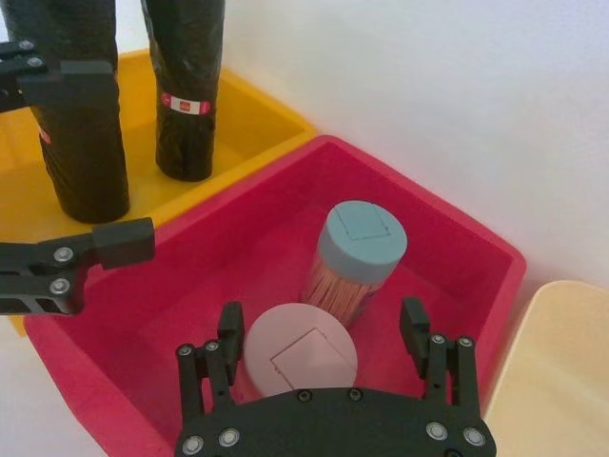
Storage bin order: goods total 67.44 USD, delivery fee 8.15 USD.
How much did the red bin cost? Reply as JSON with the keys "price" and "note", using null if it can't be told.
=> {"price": null, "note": "The photo does not show what the bin cost."}
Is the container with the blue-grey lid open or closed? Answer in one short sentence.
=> The container with the blue-grey lid is closed.
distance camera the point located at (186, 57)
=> 9.1 inches
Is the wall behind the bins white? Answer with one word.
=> Yes
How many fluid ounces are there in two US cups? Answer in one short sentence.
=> Two US cups hold 16 US fluid ounces.
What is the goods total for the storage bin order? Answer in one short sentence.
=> The goods total is 67.44 USD.
